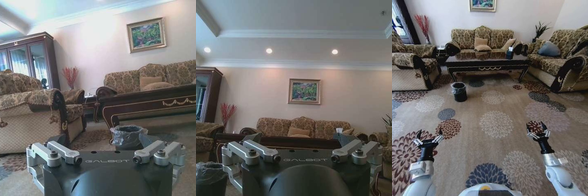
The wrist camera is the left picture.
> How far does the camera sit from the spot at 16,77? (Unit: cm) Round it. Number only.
200
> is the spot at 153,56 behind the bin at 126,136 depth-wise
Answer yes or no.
yes
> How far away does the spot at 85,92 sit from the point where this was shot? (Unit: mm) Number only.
3891
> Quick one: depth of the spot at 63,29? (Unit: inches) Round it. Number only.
154
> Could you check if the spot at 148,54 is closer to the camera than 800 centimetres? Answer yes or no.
yes
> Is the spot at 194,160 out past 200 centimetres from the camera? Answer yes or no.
no
